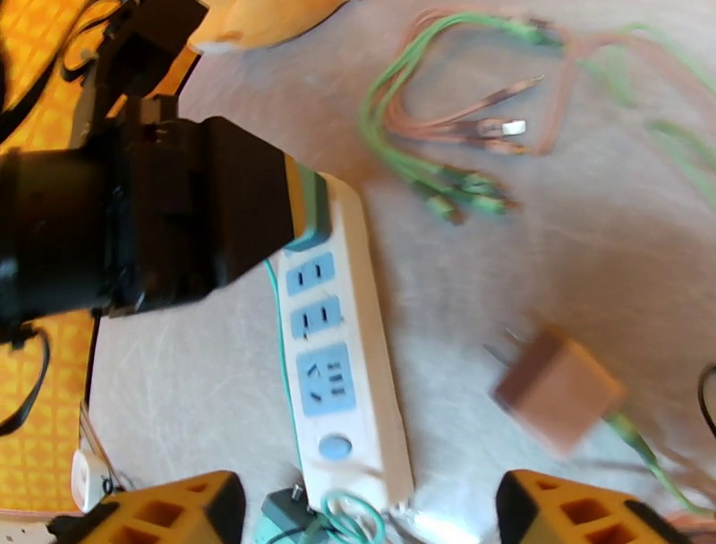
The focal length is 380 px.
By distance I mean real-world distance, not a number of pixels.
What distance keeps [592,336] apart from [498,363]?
0.048 m

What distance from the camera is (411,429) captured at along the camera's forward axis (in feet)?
0.612

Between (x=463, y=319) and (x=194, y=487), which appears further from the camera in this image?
(x=463, y=319)

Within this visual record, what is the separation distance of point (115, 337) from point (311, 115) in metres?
0.375

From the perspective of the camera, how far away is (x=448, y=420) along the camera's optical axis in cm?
17.8

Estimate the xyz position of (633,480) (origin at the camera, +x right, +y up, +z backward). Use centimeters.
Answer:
(12.2, -8.7, -12.2)

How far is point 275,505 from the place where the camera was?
7.58 inches

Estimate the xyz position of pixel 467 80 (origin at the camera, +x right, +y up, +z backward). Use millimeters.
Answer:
(63, 135, -206)

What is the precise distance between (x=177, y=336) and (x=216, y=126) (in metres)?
0.259

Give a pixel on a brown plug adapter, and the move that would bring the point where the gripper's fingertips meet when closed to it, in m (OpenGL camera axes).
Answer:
[554, 389], offset (0.070, 0.011, -0.041)

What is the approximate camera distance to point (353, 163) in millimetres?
240

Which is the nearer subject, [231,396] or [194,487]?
[194,487]

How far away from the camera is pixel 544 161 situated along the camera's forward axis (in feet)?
0.571

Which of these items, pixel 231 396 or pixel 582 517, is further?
pixel 231 396

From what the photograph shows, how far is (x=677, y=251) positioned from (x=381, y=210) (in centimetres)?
16.9

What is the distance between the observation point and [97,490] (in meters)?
0.341

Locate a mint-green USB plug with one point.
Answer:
(312, 212)

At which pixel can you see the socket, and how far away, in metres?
[344, 357], 0.183 metres

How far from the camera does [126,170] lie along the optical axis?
0.078 meters

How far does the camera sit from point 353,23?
10.87 inches
